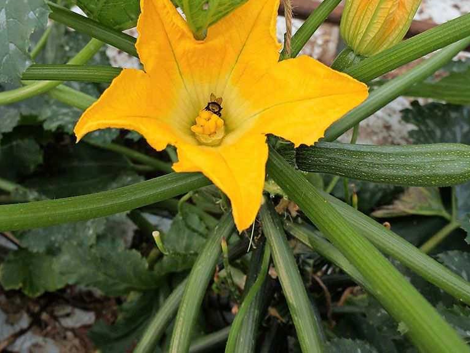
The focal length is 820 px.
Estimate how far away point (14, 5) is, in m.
0.492
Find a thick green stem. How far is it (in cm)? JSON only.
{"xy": [414, 73], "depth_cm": 59.9}
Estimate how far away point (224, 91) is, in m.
0.509
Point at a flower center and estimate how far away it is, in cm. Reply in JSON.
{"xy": [208, 128], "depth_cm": 49.0}
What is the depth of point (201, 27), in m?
0.477
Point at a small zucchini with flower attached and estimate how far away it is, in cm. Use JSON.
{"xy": [395, 162], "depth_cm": 51.3}
